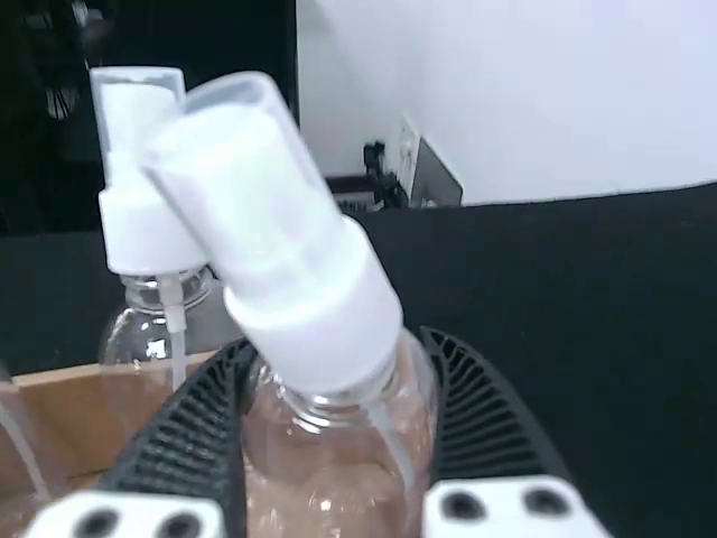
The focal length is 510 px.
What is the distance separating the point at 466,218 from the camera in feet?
1.184

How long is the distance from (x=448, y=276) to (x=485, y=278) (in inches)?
0.87

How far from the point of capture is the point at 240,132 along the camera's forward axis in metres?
0.071

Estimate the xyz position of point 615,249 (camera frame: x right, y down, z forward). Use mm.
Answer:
(173, -10, 335)

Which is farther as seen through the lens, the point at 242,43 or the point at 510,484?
the point at 242,43

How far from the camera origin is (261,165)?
71 mm

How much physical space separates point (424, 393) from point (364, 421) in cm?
1.4

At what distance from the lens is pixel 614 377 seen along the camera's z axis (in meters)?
0.250

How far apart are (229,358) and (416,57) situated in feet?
3.419

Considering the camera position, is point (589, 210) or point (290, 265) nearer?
point (290, 265)

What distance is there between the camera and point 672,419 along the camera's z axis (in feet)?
0.755

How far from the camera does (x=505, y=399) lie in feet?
0.329

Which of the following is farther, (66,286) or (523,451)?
(66,286)

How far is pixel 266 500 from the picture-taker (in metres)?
0.104

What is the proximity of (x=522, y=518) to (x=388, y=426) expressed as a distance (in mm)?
32

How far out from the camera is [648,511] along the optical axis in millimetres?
196

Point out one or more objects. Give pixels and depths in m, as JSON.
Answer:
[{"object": "capped bottle", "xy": [331, 448], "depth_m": 0.103}]

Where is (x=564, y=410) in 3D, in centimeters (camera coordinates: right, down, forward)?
(9.7, 6.7, 23.3)
